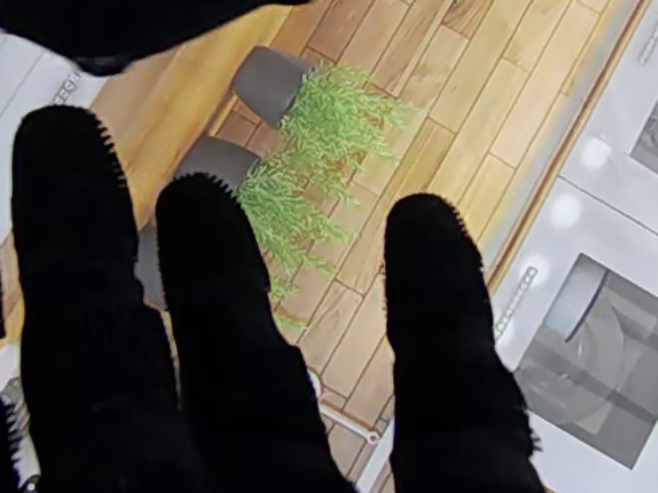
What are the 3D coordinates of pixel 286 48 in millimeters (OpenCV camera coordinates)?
(-33, -156, 561)

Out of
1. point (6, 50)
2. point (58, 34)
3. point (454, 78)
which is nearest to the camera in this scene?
point (58, 34)

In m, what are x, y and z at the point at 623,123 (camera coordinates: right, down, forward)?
(0.239, -0.102, 0.602)

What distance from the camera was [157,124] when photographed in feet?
1.787

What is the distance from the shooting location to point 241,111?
21.82 inches

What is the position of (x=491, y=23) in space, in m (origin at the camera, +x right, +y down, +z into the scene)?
(0.131, -0.182, 0.587)

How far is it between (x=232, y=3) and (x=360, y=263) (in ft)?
1.576

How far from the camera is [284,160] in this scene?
55.7cm

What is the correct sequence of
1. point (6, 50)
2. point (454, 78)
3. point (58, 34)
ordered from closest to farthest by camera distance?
1. point (58, 34)
2. point (6, 50)
3. point (454, 78)

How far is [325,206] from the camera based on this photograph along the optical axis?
1.838 ft

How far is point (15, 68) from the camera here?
51.1 centimetres

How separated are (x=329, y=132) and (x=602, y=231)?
9.16 inches

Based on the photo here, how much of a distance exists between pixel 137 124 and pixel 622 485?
0.461m

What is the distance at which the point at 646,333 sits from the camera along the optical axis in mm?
600

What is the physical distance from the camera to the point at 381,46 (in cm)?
57.1

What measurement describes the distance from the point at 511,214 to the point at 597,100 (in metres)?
0.120

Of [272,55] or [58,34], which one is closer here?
[58,34]

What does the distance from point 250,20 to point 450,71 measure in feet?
0.534

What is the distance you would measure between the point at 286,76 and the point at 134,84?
117 millimetres

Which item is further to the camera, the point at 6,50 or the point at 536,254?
the point at 536,254

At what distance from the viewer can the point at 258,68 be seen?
556 millimetres

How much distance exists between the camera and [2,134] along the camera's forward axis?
51.2 cm
